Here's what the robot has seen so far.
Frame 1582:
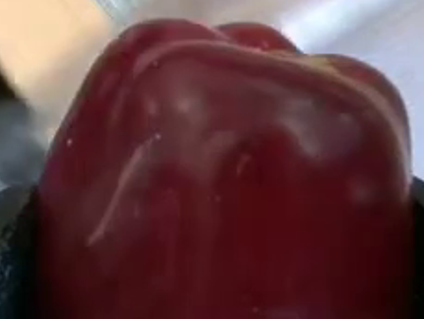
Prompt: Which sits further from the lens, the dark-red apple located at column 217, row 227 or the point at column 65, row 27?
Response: the point at column 65, row 27

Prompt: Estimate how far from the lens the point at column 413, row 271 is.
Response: 9.4 centimetres

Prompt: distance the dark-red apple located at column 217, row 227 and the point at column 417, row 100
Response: 13.5 centimetres

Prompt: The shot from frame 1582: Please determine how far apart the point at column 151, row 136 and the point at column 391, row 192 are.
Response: 3.5 centimetres

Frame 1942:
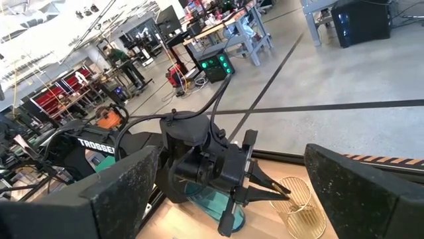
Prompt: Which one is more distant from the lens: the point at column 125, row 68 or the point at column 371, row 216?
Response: the point at column 125, row 68

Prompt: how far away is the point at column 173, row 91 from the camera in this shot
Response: 493.5 centimetres

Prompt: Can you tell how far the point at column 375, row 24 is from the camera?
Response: 238.0 centimetres

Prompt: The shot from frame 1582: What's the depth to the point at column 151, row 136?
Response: 8.0 centimetres

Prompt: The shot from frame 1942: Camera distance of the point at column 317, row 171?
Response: 9.9 centimetres

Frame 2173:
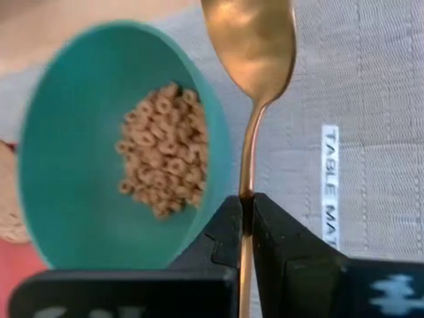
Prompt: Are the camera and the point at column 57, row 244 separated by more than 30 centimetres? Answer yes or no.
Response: no

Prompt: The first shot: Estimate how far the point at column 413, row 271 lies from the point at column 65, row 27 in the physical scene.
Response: 18.3 centimetres

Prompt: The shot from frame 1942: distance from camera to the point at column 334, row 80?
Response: 224.0 centimetres

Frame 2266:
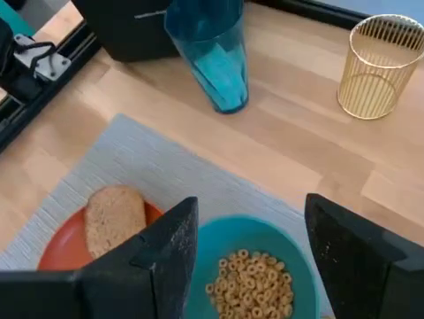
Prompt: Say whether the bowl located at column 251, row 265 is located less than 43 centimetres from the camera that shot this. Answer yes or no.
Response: yes

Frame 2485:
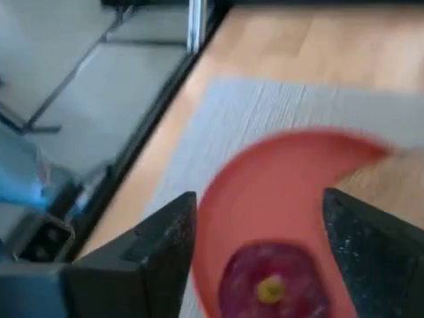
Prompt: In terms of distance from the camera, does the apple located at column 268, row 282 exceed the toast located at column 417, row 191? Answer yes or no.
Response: no

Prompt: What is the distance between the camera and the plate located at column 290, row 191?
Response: 25.6 centimetres

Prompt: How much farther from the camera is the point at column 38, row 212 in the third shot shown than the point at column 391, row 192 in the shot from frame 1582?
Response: 10.0 centimetres

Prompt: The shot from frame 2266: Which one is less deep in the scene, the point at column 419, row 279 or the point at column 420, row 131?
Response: the point at column 419, row 279

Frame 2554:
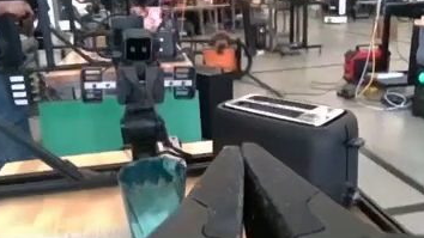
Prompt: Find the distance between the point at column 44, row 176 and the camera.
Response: 83.3 centimetres

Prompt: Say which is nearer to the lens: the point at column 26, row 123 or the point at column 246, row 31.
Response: the point at column 26, row 123

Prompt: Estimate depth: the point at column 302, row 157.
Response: 60.5 centimetres

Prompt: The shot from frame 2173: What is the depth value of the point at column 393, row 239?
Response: 15.2 centimetres

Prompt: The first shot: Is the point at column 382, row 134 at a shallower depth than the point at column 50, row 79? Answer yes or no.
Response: yes

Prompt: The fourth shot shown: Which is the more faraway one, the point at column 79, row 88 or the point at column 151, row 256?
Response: the point at column 79, row 88

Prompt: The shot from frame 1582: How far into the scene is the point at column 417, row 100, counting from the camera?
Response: 19.5 centimetres

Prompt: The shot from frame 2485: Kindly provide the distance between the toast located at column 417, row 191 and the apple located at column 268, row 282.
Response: 12.9 centimetres

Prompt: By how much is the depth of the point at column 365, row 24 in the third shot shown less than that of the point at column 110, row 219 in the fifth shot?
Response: 15.4 centimetres

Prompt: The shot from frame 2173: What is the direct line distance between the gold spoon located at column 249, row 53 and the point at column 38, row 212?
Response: 17.1 centimetres

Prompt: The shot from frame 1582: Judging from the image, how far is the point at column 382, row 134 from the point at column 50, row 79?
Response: 18.7 centimetres

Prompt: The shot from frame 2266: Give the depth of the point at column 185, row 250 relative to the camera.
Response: 7.5 centimetres

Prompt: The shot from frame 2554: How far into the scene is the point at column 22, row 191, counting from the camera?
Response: 79.4 centimetres

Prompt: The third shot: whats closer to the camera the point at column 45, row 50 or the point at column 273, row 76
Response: the point at column 273, row 76

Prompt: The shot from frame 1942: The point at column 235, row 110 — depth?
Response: 288.1 centimetres

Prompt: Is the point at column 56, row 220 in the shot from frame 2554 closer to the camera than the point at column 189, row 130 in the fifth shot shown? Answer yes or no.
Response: no

